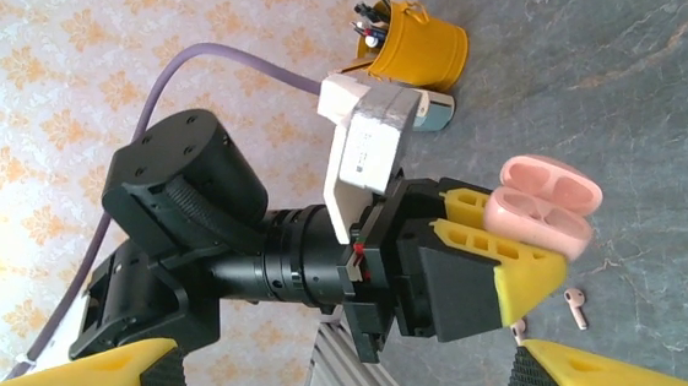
If the robot turned its wrist camera as little as possible so that the pale pink earbud at x=574, y=295 ended up dead centre, would it turn left or right?
1) left 2) right
2) right
Should the camera pan left to bring the pale pink earbud at x=574, y=295 to the centre of the shot?
1) yes 2) no
2) no
